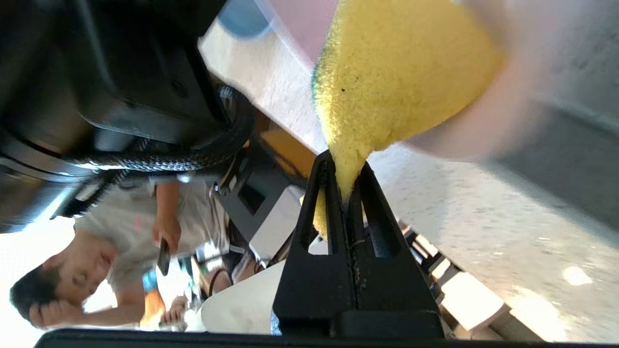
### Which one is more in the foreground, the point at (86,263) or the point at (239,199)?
the point at (239,199)

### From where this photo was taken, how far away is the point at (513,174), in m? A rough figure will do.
roughly 0.25m

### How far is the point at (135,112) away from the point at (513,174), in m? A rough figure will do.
roughly 0.27m

